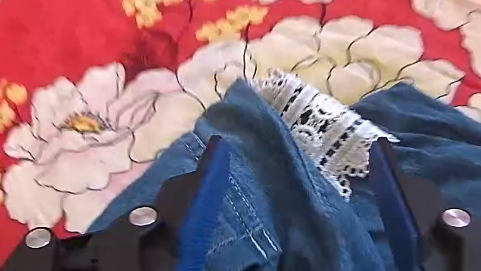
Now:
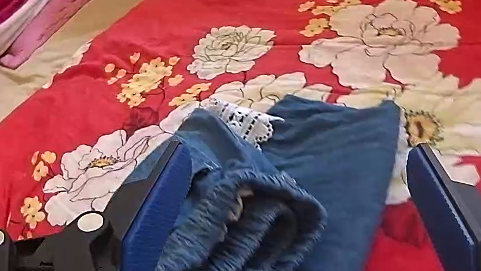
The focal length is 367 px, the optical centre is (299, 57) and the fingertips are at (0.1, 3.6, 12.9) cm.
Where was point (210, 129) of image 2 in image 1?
[263, 141]
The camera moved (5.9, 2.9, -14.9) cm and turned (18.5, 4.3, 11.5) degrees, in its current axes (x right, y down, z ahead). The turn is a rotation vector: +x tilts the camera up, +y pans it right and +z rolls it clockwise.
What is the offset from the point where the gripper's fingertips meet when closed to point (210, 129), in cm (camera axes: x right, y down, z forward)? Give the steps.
Match in image 1: (263, 141)
Lens distortion: small
Without the rotation = (263, 141) rotated by (-18.5, -4.3, -11.5) degrees = (261, 292)
Shift in y = 292 - 129 = 163 px
Pixels from centre = 292 - 57 = 235 px
Depth = (focal length * move down - pixels from centre * move ahead) / shift = (367 * 2.9 - 235 * (-14.9)) / 163 = (1064.3 - (-3501.5)) / 163 = 4565.8 / 163 = 28.0 cm
Right of the camera ~ -7.0 cm
Down from the camera ~ 5.7 cm
From the fingertips = (right, down, depth) - fingertips = (-7.0, 5.7, 28.0) - (0.1, 3.6, 12.9) = (-7.1, 2.1, 15.1) cm
Between the fingers? no
